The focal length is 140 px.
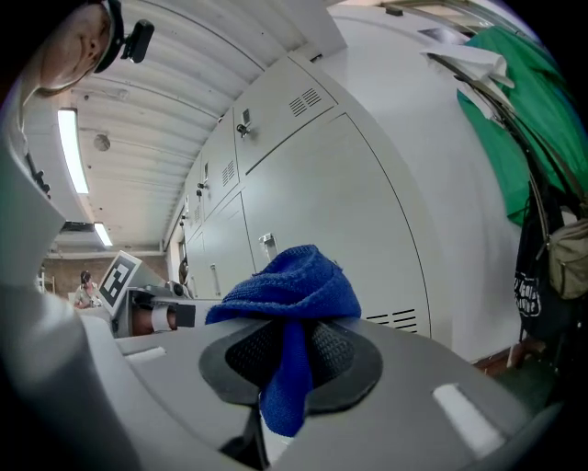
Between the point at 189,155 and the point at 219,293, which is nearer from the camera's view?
the point at 219,293

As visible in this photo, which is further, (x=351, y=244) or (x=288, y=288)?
(x=351, y=244)

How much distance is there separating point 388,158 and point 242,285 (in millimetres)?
228

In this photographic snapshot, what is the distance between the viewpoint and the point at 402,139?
0.456 ft

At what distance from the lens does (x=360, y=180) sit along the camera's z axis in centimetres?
17.8

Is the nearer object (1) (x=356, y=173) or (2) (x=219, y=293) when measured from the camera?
(1) (x=356, y=173)

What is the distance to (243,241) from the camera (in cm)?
33.0

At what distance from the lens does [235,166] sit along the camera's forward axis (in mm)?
366

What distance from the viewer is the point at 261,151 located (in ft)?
0.986

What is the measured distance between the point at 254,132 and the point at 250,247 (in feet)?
1.043

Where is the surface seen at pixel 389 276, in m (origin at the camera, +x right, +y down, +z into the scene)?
(0.123, 0.050, 0.155)

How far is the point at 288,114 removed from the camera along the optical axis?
256 millimetres

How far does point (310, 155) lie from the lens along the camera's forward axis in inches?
8.82

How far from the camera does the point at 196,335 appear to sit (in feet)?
0.165

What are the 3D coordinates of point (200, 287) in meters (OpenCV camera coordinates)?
(-0.406, 0.219, 0.520)

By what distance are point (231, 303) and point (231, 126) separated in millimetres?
586

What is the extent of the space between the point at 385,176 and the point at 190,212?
806mm
